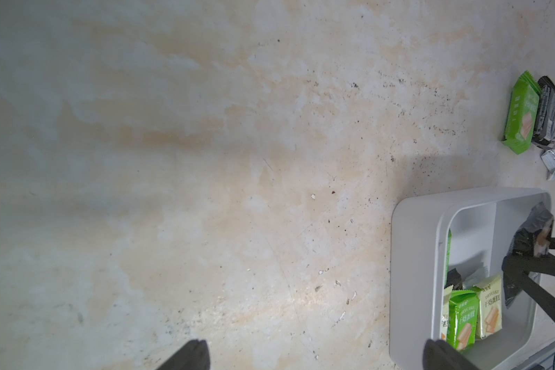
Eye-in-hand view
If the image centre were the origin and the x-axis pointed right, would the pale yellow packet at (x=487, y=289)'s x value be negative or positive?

positive

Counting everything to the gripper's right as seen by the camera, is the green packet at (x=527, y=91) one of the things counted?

yes

